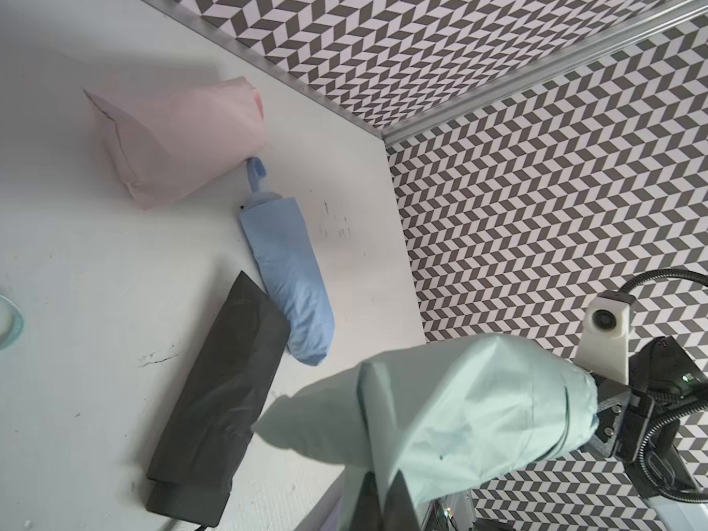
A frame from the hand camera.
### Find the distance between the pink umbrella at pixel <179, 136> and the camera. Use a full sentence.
The scene depth at the pink umbrella at pixel <179, 136> is 0.29 m.

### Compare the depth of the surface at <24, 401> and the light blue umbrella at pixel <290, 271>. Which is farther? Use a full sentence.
From the camera's viewpoint, the farther of the surface at <24, 401> and the light blue umbrella at pixel <290, 271> is the light blue umbrella at pixel <290, 271>.

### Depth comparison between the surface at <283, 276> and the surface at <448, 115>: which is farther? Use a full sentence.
Of the two, the surface at <283, 276> and the surface at <448, 115>, the farther is the surface at <448, 115>.

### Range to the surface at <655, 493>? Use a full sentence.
The z-distance from the camera to the surface at <655, 493> is 0.36 m.

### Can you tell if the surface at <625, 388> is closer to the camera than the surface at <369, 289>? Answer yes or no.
yes

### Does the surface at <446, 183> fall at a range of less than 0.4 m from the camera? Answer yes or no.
no

